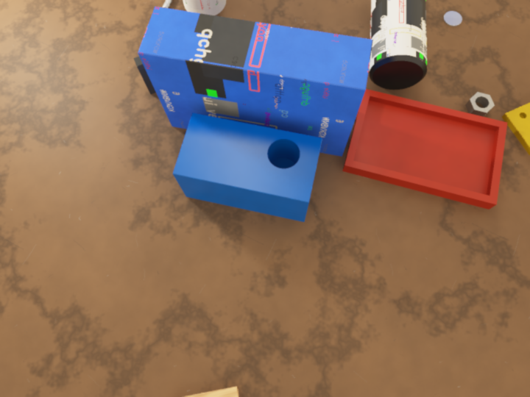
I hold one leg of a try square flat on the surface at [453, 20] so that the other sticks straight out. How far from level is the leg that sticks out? 90°
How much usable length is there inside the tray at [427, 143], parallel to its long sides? 6 in
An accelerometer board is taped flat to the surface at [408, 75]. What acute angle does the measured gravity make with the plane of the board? 0°
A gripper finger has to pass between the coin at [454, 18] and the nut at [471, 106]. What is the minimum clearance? 4 in
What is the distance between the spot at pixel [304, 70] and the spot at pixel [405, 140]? 7 in
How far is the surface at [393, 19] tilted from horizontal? 24°
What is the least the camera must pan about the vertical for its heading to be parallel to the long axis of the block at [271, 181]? 74°
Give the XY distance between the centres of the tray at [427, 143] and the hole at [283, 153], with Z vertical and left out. 7 in
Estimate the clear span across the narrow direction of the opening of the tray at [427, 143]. 4 in
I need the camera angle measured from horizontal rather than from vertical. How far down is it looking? 71°
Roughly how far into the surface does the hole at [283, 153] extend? 2 in
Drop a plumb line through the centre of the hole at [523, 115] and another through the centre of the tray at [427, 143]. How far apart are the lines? 5 in
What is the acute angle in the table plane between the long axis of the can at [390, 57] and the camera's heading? 10°
